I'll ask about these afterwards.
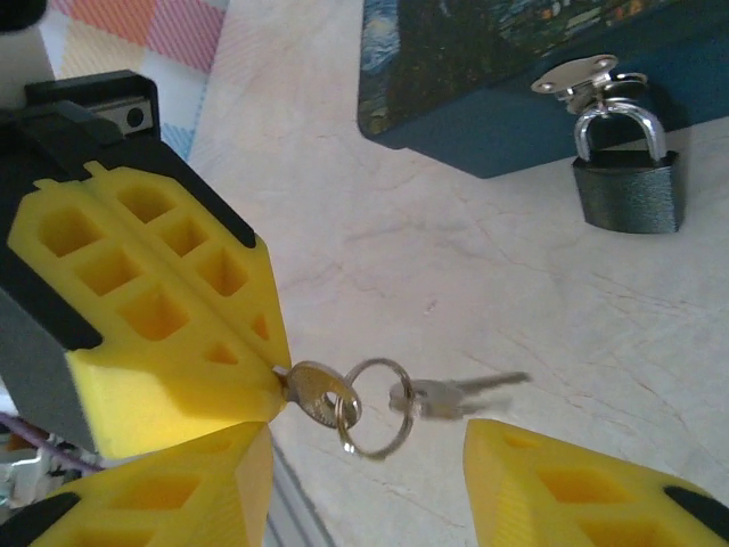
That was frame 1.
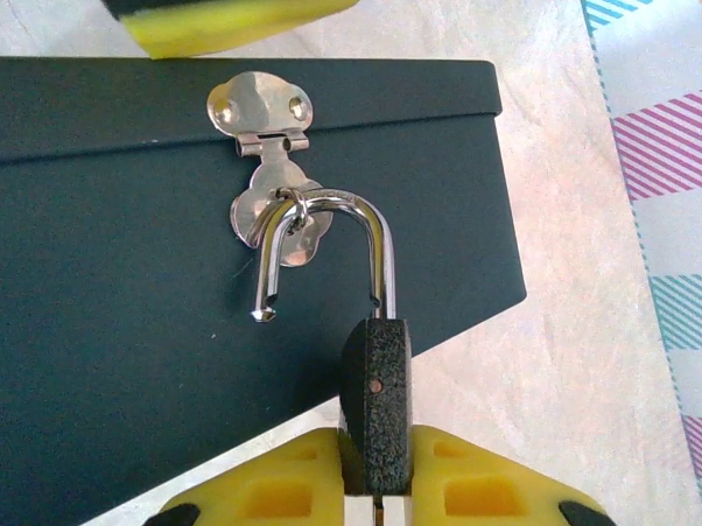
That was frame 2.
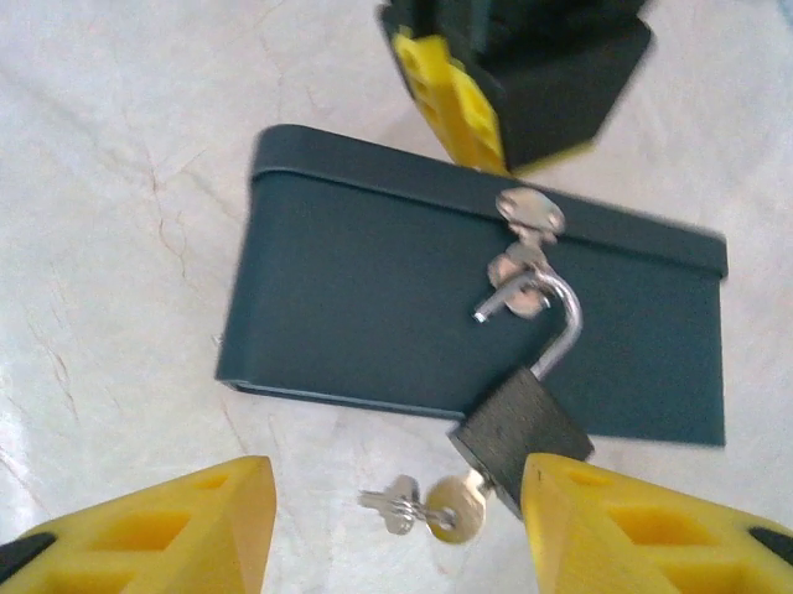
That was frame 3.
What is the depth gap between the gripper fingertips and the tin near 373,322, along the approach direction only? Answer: 0.047 meters.
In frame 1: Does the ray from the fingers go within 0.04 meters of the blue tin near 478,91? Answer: No
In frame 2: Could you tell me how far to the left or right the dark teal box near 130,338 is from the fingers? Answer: Probably 0.043 meters to the left.
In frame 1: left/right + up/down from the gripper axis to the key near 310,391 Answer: Approximately 0.011 meters to the left and 0.011 meters up.
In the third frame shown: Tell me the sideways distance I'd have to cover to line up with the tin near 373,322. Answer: For the tin near 373,322: 0.006 meters to the left.
